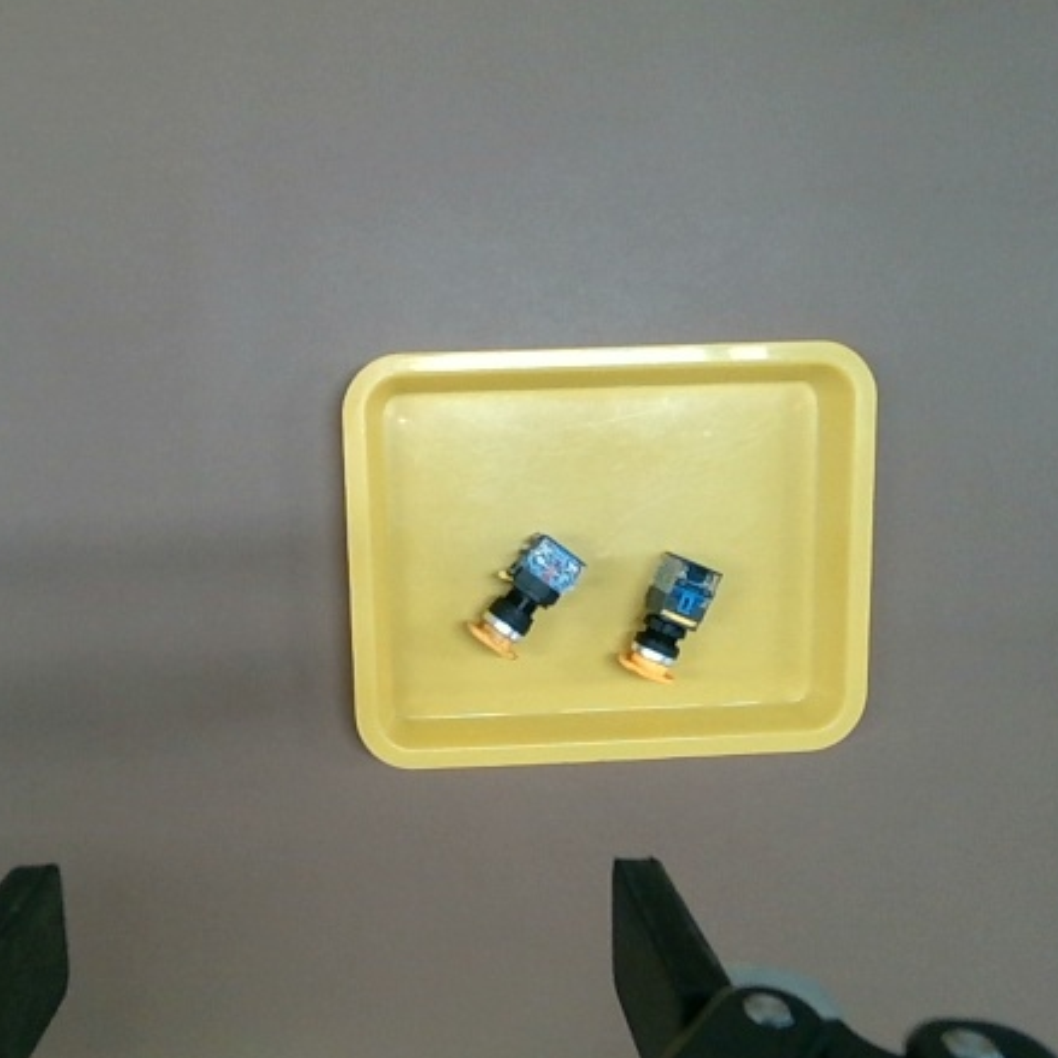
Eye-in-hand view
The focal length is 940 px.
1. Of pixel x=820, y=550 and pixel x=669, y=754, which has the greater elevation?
Pixel x=669, y=754.
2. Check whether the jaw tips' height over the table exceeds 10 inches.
Yes.
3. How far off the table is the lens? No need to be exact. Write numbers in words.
Twenty-four inches.
